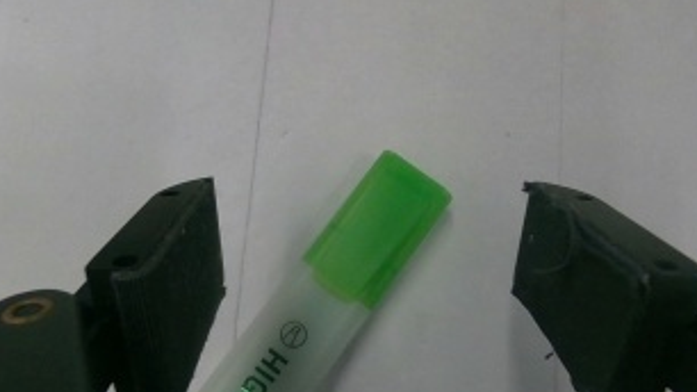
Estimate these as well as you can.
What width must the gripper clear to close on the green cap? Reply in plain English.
Something like 2.2 centimeters.
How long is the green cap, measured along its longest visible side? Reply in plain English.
Best guess, 4.0 centimeters.
